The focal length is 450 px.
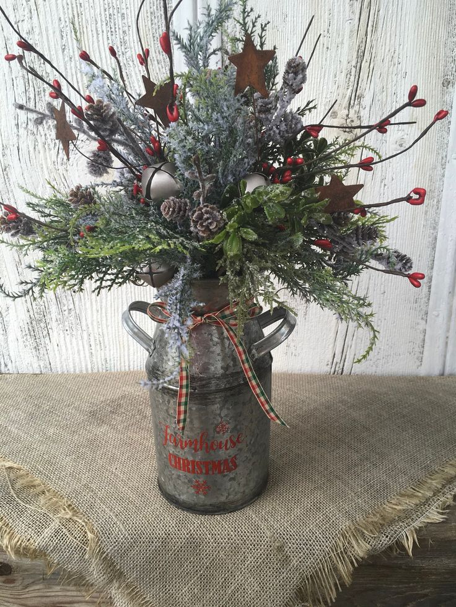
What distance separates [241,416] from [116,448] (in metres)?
0.39

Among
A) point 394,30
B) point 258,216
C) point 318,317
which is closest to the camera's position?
point 258,216

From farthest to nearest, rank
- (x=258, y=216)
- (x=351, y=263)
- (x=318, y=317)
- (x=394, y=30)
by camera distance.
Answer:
(x=318, y=317) → (x=394, y=30) → (x=351, y=263) → (x=258, y=216)

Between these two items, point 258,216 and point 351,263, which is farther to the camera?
point 351,263

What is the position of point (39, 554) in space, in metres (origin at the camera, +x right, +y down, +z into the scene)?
(-0.31, 0.41, 0.74)

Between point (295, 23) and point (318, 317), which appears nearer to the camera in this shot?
point (295, 23)

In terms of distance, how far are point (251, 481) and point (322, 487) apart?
15cm

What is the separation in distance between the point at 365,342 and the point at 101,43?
102cm

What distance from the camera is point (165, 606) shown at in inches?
27.5

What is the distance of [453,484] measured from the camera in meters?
0.86

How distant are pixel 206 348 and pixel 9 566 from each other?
51 cm

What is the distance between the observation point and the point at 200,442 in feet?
2.42

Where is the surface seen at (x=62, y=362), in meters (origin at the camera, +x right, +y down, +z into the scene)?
(-0.50, 0.18, 1.36)

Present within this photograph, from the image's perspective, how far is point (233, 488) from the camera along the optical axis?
79 cm

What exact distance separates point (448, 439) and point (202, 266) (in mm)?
700

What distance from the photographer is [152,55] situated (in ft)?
3.52

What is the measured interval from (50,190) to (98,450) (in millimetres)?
678

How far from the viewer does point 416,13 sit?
102 cm

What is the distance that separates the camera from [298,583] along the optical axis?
2.33 feet

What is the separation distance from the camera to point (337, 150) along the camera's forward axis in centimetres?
61

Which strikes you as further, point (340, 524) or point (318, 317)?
point (318, 317)

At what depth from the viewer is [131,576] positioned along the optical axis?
28.4 inches

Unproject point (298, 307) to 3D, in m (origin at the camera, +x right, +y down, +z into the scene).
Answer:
(0.19, 0.01, 1.25)
